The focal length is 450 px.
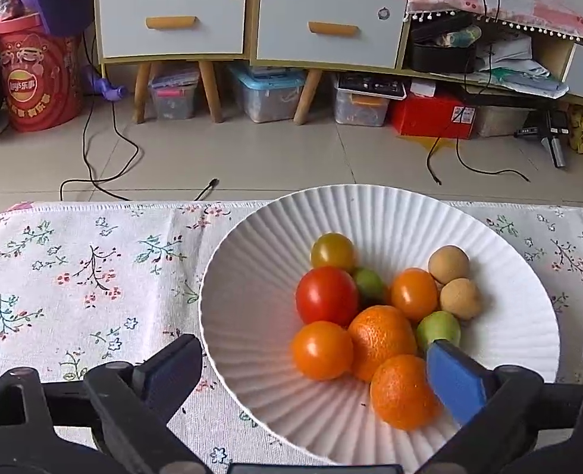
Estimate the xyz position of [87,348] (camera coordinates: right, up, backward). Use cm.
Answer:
(-12.4, -6.6, -24.2)

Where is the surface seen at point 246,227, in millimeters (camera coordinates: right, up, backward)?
(-28, 6, -274)

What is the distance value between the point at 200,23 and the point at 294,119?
0.368 m

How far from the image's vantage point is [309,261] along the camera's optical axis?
11.13 inches

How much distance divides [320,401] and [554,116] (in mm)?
1260

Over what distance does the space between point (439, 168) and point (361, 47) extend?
0.359 meters

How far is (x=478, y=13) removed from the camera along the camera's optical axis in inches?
37.22

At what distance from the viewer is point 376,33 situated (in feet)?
3.228

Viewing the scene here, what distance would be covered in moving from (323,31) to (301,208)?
82.1 cm

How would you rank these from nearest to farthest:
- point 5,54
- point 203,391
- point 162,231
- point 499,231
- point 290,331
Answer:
1. point 203,391
2. point 290,331
3. point 162,231
4. point 499,231
5. point 5,54

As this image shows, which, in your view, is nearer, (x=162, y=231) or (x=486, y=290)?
(x=486, y=290)

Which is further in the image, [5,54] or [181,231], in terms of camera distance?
[5,54]

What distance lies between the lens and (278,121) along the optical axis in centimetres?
117.3

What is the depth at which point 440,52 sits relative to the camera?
101.1 cm

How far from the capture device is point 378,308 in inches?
8.99

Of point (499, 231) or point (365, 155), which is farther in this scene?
point (365, 155)

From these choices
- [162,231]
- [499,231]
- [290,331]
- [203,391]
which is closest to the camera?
[203,391]

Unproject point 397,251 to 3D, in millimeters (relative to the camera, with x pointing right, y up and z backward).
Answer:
(71, -10, -295)

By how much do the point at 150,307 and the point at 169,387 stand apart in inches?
6.32

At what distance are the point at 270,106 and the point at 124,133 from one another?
0.391m

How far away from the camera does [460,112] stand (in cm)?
113.0

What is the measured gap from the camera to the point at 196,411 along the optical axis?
0.707 ft

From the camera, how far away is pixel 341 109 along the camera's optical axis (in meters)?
1.161
